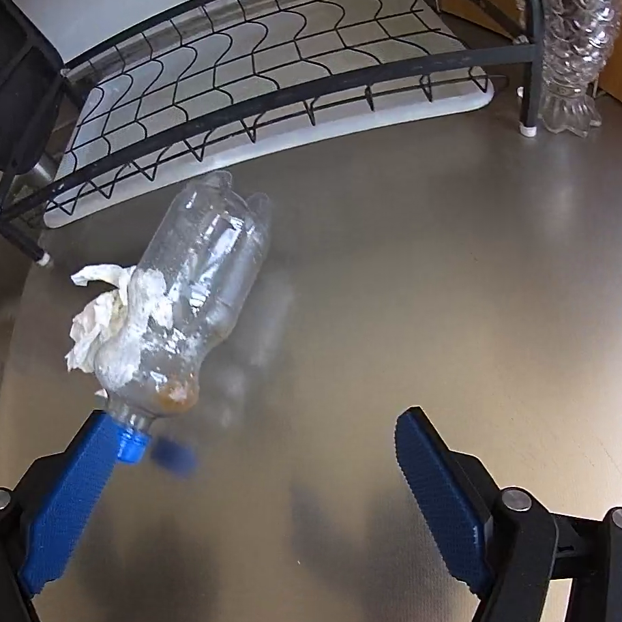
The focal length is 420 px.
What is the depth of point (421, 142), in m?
0.244
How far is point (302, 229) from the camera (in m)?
0.245
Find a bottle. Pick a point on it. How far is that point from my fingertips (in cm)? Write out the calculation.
Where the fingertips would meet: at (256, 422), depth ≈ 12.9 cm
Bottle: at (191, 282), depth ≈ 19.9 cm
Forward = object depth - fingertip depth = 19.9 - 12.9 = 7.0 cm
Right of the fingertips ≈ -3.1 cm
Down from the fingertips ≈ -4.8 cm
Straight-line distance = √(forward² + right² + down²) = √(7.0² + (-3.1)² + (-4.8)²) = 9.0 cm
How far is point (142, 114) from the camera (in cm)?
32.0
